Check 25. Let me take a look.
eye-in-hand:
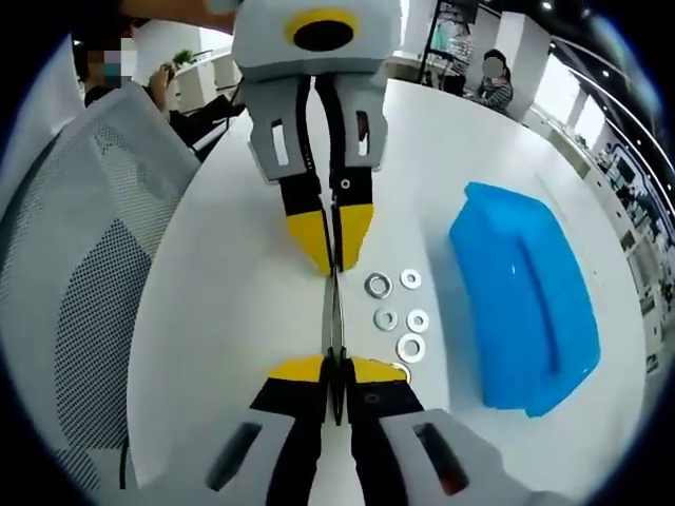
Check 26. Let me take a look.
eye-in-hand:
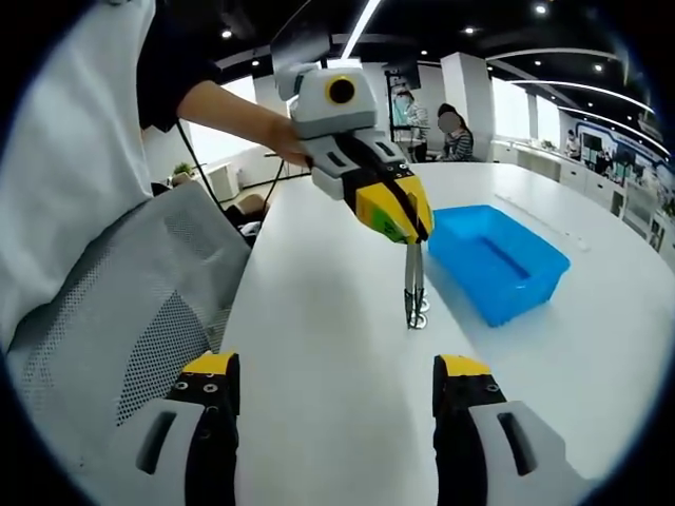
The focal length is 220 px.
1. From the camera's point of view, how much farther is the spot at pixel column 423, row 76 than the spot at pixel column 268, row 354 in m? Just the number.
3.077
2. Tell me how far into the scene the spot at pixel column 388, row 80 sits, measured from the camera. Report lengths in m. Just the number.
1.532
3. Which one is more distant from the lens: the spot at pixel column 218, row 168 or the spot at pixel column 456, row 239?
spot at pixel column 218, row 168
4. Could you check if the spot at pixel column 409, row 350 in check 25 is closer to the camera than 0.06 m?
no
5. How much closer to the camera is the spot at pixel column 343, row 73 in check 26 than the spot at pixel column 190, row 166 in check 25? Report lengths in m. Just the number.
0.071
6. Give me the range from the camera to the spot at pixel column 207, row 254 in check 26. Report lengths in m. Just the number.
0.280
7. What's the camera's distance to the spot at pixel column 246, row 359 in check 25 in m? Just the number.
0.116
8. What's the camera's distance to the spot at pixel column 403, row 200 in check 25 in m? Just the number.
0.197
